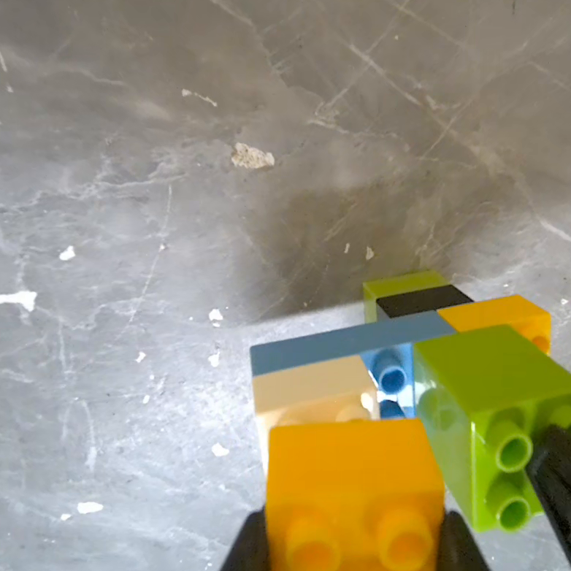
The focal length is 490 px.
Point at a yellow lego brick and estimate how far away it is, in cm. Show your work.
Location: (356, 491)
Edge pixels: (268, 539), (439, 529)
Span in pixels = √((439 - 268)² + (539 - 529)²) = 171 px
True span ≈ 3.0 cm
Distance from the camera = focal length · true span / span in pixels = 490 · 3.0 / 171 = 8.6 cm
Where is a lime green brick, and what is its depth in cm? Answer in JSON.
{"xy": [493, 391], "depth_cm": 11.9}
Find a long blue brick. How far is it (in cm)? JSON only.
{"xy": [380, 342], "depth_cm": 14.8}
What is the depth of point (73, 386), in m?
0.183
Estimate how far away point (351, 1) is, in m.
0.173
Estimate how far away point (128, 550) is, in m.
0.205
